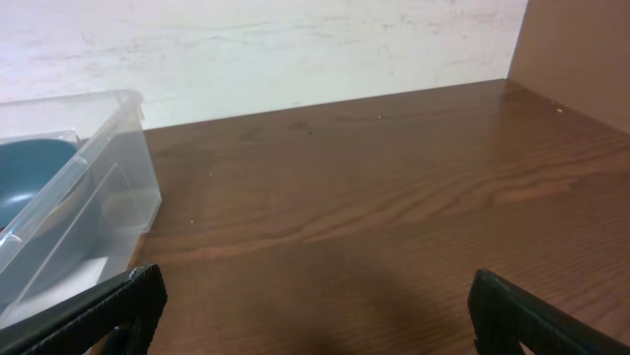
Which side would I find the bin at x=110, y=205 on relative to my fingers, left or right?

The bin at x=110, y=205? left.

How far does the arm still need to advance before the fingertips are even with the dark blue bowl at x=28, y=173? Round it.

Approx. 25 cm.

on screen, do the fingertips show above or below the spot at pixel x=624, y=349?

In the photo, the fingertips are above the spot at pixel x=624, y=349.

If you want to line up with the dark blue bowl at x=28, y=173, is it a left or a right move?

Should be left.

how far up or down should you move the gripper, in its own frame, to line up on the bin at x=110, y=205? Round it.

The gripper's vertical error to the bin at x=110, y=205, expressed in its own frame, is 7 cm down.

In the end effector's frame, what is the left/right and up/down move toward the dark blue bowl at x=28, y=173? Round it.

It's 32 cm left and 7 cm down in the gripper's frame.

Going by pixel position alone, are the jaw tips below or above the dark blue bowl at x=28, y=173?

The jaw tips appear below the dark blue bowl at x=28, y=173 in the photo.

